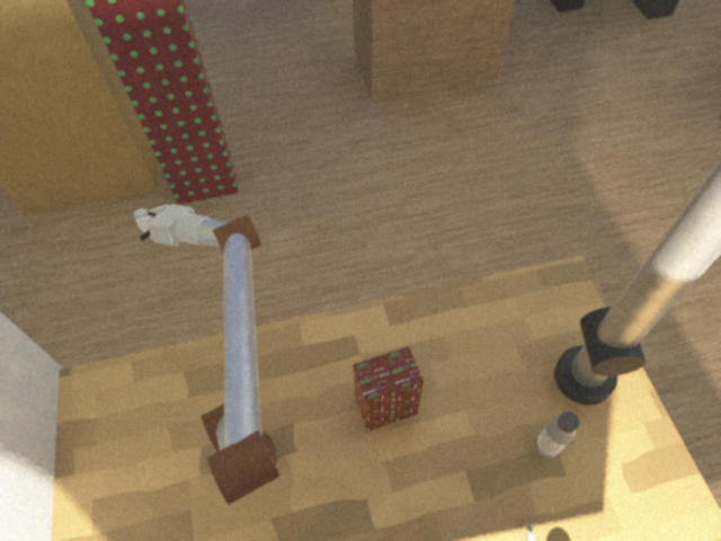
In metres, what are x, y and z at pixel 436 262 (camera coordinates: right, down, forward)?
(0.279, -0.031, 2.114)

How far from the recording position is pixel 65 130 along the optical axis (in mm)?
1989

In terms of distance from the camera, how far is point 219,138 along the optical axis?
205.3cm

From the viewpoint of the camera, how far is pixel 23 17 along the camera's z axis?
1.646 metres

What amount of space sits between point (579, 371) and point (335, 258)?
124.4cm

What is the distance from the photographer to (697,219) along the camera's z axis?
0.644 metres

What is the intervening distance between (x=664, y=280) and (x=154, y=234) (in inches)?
33.42

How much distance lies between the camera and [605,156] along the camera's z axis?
2.379 meters

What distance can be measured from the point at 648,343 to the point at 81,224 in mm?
2110

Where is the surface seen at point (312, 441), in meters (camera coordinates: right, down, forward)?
(-0.084, 0.300, 1.013)

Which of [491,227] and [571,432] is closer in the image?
[571,432]

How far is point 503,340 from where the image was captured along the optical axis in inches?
43.69

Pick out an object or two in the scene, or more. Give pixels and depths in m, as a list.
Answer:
- bottle (557,434): 0.907 m
- box (388,388): 0.896 m

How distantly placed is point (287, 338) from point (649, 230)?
163.9 centimetres

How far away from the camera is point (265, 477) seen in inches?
26.73

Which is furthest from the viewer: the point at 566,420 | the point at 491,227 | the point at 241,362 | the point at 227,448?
the point at 491,227

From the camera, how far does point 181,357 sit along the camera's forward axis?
1105mm

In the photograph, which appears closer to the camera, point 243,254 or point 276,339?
point 243,254
